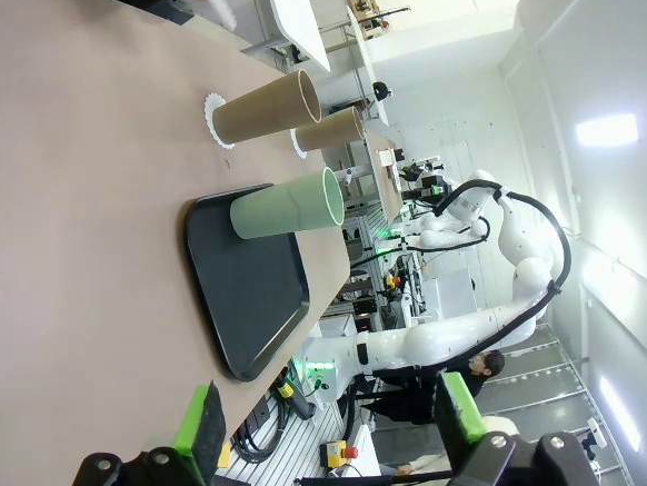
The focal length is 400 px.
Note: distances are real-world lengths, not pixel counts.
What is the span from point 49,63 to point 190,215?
0.837 ft

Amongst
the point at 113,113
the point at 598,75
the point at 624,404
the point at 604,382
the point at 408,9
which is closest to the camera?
the point at 113,113

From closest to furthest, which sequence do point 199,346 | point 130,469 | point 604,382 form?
1. point 130,469
2. point 199,346
3. point 604,382

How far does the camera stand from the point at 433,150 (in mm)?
5148

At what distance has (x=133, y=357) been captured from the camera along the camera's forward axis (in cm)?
36.4

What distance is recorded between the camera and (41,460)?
0.229 metres

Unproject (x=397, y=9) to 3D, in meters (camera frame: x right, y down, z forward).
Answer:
(0.837, -2.594, 3.933)

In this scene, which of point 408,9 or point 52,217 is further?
point 408,9

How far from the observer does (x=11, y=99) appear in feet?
0.862

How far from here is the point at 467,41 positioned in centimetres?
362.9

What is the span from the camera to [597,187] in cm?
301.8

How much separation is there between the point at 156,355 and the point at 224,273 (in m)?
0.182

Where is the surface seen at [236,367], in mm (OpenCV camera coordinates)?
(-120, 172, 531)

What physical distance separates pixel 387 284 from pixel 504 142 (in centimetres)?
338.4

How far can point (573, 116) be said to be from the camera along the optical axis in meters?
3.173

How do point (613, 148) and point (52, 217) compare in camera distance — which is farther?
point (613, 148)

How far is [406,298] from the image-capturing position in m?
2.718

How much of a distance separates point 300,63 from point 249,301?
3.913m

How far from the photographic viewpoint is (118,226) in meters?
0.381

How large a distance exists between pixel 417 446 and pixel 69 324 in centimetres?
427.9

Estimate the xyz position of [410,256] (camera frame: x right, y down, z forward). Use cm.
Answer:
(65.5, 10.0, 298.6)

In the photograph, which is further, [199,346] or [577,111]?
[577,111]

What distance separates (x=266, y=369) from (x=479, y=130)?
200.27 inches
